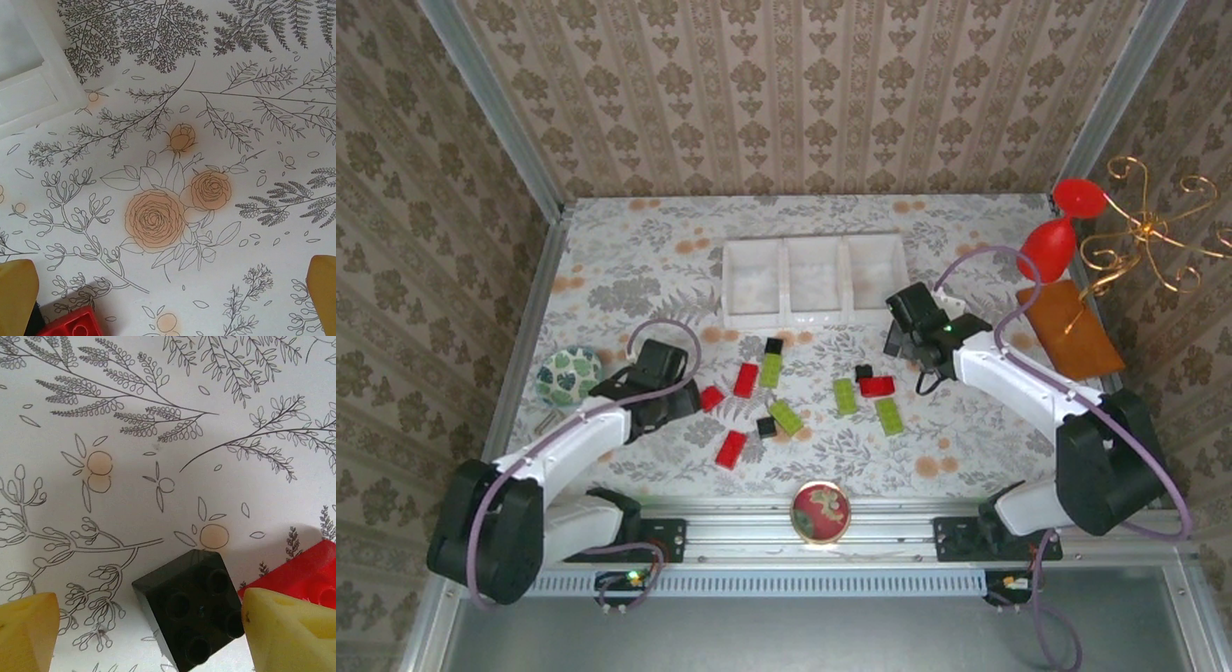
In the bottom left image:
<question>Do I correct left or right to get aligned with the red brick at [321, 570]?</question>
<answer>Right.</answer>
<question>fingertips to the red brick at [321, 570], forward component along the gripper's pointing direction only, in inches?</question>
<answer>About 0.6 inches.</answer>
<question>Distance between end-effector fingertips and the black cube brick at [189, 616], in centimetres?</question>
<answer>About 1.5 centimetres.</answer>
